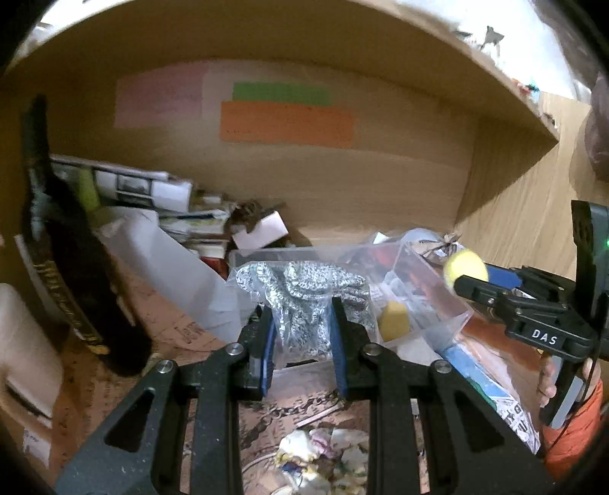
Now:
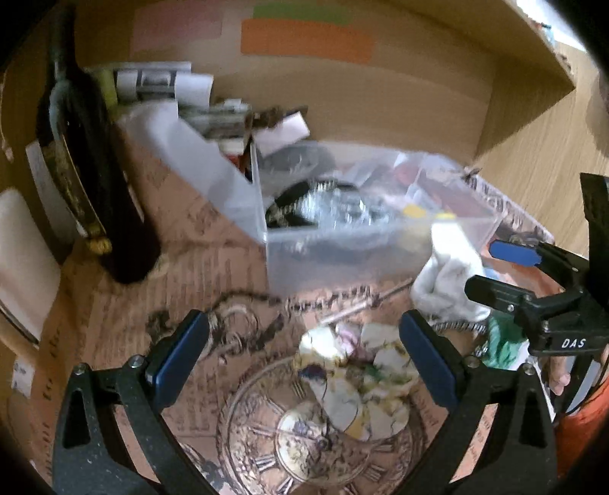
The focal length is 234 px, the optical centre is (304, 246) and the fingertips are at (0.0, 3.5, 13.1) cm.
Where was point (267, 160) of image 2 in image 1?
[247, 260]
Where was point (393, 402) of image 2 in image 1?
[356, 488]
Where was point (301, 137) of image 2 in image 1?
[280, 236]
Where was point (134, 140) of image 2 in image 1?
[118, 255]
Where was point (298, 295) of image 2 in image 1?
[278, 403]
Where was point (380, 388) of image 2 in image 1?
[345, 479]
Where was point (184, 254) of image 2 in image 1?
[174, 356]
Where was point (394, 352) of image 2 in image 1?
[358, 451]
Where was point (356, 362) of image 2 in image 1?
[327, 458]
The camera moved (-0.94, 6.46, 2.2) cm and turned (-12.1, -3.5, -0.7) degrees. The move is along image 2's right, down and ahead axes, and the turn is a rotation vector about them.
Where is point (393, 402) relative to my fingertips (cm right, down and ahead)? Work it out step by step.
Same point in image 1: (356, 488)
Lens distortion: too large to triangulate
Depth by eye ≈ 11.1 cm
Right of the camera ≈ 5.4 cm
Down from the camera ≈ 9.5 cm
From the fingertips = (right, down, depth) - fingertips = (5.4, 9.5, 11.1) - (0.0, 3.5, 13.1) = (5.4, 6.0, -2.0) cm
Between the fingers? no
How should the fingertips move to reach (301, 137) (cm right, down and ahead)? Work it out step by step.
Same point in image 1: (280, 236)
Lens distortion: too large to triangulate
Depth by eye ≈ 29.0 cm
Right of the camera ≈ -0.4 cm
Down from the camera ≈ -14.5 cm
From the fingertips = (right, down, depth) - fingertips = (-0.4, -14.5, 29.0) - (0.0, 3.5, 13.1) = (-0.4, -18.0, 15.9) cm
Between the fingers? no
